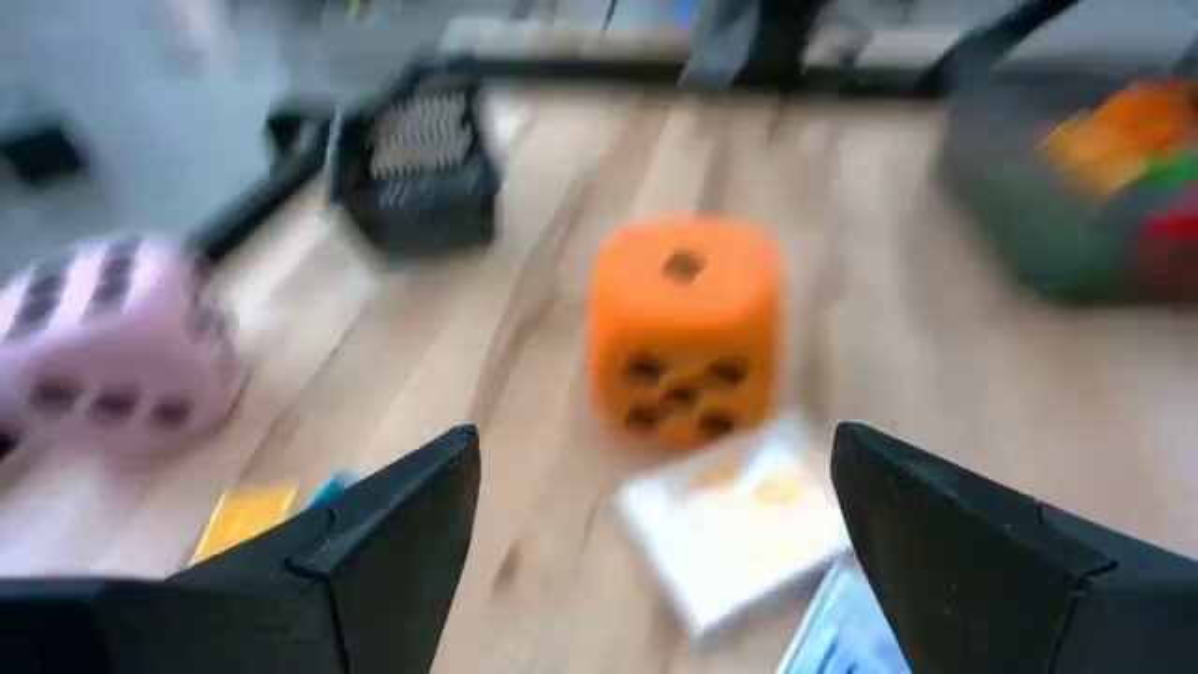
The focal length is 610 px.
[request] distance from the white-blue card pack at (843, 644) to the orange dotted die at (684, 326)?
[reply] Estimated: 12.5 cm.
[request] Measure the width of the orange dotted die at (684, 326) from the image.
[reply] It measures about 7.9 cm.
